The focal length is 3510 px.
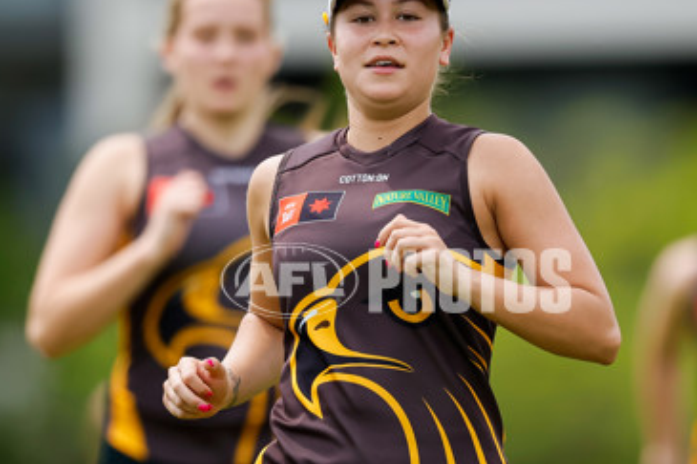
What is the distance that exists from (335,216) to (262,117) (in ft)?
11.7

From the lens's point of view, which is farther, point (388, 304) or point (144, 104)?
point (144, 104)

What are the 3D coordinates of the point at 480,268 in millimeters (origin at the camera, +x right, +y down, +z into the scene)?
(283, 78, 7524)

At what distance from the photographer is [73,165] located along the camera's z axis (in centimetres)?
3312

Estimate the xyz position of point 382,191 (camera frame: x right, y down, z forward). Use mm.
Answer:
(75, -87, 7611)

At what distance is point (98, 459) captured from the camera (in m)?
11.2

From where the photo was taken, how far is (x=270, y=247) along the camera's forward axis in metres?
8.26

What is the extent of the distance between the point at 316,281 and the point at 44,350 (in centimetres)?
308

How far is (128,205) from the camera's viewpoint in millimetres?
10747

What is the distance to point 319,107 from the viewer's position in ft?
37.3

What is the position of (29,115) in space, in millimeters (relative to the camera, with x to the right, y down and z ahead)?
(-5361, -1958, 59085)

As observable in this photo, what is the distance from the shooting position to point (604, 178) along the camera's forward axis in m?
28.9

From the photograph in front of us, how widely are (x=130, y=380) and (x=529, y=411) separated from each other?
1567 cm

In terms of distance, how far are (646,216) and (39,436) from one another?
6.75 metres

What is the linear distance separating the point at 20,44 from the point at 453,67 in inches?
1977

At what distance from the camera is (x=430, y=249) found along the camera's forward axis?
706 centimetres

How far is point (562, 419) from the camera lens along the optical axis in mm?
26447

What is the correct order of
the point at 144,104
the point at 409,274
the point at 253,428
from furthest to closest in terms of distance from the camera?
the point at 144,104 → the point at 253,428 → the point at 409,274

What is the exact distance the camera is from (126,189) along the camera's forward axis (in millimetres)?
10740

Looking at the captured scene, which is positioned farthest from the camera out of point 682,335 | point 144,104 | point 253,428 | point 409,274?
point 144,104

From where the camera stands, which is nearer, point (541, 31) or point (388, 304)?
point (388, 304)

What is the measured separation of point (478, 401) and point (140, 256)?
2685 millimetres

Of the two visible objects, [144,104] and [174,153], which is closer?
[174,153]
